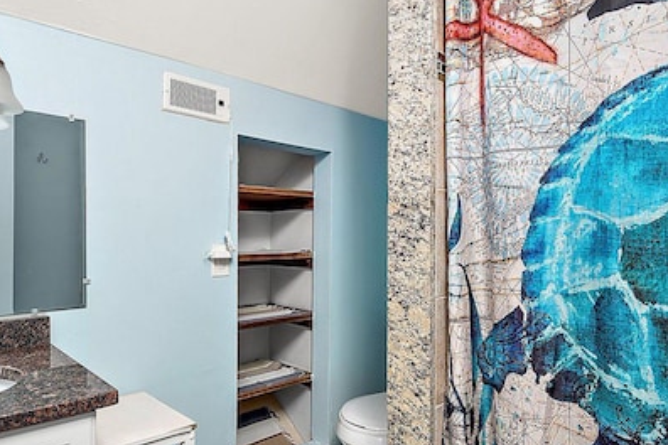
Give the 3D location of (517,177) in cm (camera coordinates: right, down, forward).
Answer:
(51, -12, 144)

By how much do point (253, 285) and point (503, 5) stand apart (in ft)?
6.25

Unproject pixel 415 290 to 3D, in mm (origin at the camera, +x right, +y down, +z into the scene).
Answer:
(253, 228, 1565)

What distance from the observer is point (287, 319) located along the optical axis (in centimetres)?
247

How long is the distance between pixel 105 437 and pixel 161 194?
36.5 inches

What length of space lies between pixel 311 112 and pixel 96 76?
1121mm

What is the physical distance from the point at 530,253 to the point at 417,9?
0.85 m

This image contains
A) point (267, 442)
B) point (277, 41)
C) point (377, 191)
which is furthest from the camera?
point (377, 191)

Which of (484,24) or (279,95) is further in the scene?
(279,95)

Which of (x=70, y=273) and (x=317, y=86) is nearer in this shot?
(x=70, y=273)

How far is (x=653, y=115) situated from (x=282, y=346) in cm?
207

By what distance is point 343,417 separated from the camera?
7.04 ft

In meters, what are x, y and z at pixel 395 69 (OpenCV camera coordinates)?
(0.19, -0.52, 1.66)

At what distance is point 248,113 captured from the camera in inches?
83.7

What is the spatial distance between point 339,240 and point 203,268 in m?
0.91

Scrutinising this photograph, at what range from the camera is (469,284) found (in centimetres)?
151

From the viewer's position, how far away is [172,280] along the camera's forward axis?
1822 millimetres

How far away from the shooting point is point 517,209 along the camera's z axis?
144 cm

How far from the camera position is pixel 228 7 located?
71.3 inches

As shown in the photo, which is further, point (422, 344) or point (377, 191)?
point (377, 191)

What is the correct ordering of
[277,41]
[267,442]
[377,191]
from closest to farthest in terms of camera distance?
[277,41], [267,442], [377,191]

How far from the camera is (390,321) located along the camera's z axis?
64.1 inches

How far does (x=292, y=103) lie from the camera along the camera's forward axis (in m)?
2.34
